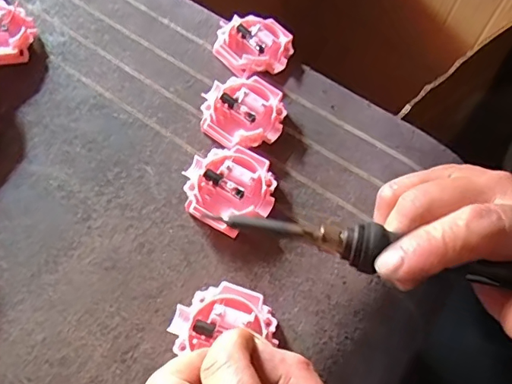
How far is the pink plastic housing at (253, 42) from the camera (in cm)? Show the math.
Edges: (212, 49), (293, 49)
True size ~ 5.8 cm
Size in pixels = 293 - 212 = 81 px
Focal length ~ 490 px
Distance from the camera = focal length * true size / size in pixels = 490 * 5.8 / 81 = 35.1 cm
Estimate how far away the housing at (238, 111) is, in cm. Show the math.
Edges: (201, 110), (286, 111)
True size ~ 5.6 cm
Size in pixels = sqrt((286 - 201)**2 + (111 - 110)**2) = 85 px
Distance from the camera = focal length * true size / size in pixels = 490 * 5.6 / 85 = 32.3 cm
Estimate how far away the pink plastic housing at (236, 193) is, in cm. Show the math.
Edges: (183, 187), (276, 187)
True size ~ 5.6 cm
Size in pixels = 276 - 183 = 93 px
Distance from the camera = focal length * true size / size in pixels = 490 * 5.6 / 93 = 29.5 cm
